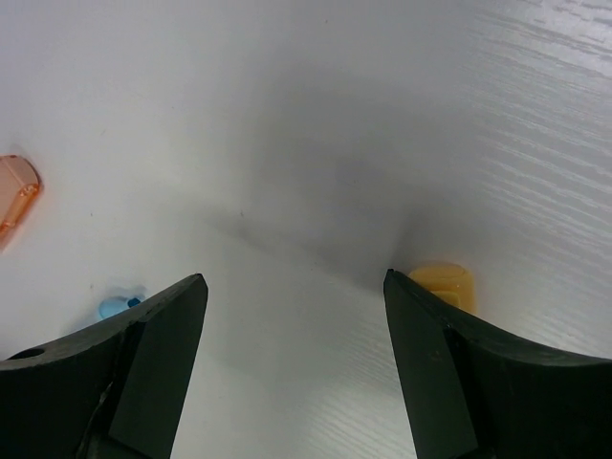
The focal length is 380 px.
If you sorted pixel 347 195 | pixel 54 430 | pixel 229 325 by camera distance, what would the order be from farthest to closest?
pixel 229 325 > pixel 347 195 > pixel 54 430

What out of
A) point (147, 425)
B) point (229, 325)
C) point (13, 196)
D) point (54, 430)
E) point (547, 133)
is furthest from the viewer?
point (13, 196)

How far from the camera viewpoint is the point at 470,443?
74mm

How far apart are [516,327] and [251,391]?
0.135 metres

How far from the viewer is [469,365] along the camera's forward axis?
0.242ft

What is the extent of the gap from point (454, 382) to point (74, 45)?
212mm

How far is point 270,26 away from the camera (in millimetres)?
141

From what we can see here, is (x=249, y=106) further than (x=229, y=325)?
No

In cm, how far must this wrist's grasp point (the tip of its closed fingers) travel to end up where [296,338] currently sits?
4.4

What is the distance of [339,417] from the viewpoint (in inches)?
7.22

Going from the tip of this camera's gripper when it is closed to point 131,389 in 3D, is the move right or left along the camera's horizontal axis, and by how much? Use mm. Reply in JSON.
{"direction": "left", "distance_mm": 36}

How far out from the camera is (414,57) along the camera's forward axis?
0.125 metres

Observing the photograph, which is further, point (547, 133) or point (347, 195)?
point (347, 195)

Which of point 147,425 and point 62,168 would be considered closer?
point 147,425

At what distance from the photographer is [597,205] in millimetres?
118

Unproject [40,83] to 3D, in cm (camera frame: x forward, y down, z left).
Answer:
(19.5, -7.8, 14.0)

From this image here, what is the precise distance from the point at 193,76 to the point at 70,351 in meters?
0.123

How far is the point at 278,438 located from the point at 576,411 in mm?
186

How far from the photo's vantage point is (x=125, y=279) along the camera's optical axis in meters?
0.214

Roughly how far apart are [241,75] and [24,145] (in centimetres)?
15.1

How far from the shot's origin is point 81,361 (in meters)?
0.069

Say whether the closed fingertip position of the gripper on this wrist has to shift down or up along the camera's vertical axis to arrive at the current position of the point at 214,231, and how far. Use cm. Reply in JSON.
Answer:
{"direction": "up", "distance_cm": 1.9}

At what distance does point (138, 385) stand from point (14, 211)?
19.2 cm

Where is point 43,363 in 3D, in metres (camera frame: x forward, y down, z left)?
(0.064, 0.022, 0.045)

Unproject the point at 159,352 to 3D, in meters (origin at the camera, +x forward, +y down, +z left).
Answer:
(0.103, 0.033, 0.041)

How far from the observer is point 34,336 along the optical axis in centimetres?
27.3

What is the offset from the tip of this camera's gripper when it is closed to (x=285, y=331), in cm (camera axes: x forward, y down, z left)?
(3.2, 2.8, 0.6)
